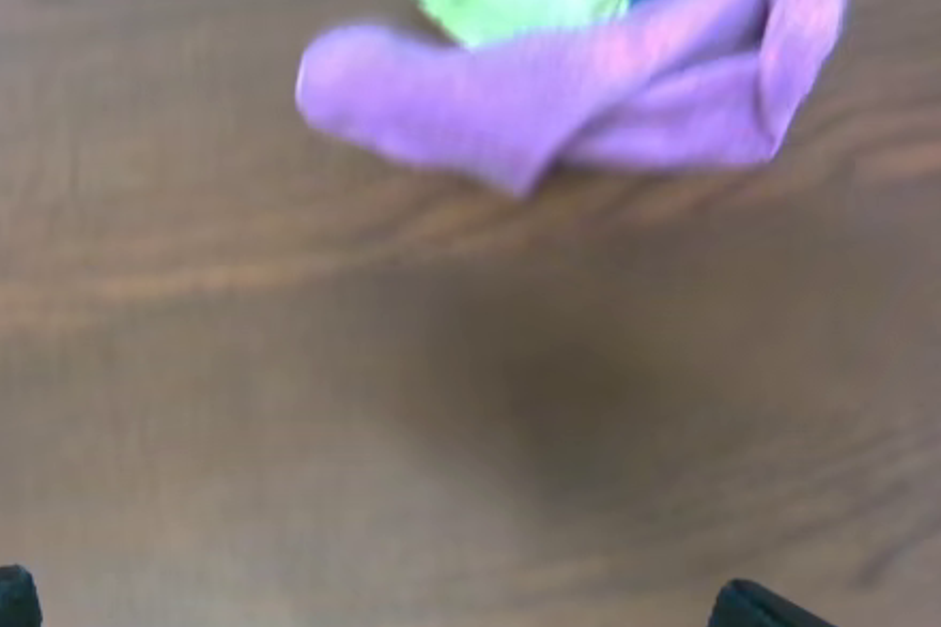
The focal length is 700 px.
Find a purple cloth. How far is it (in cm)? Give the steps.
Location: (668, 88)
Opposite edges: (311, 123), (819, 68)
Apparent size = √((819 - 311)² + (123 - 68)²) = 511 px
Actual size ≈ 21.0 cm
Distance = focal length × actual size / apparent size = 700 × 21.0 / 511 = 28.8 cm
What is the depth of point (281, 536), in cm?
29.3
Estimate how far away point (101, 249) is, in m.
0.357
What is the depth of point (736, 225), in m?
0.326
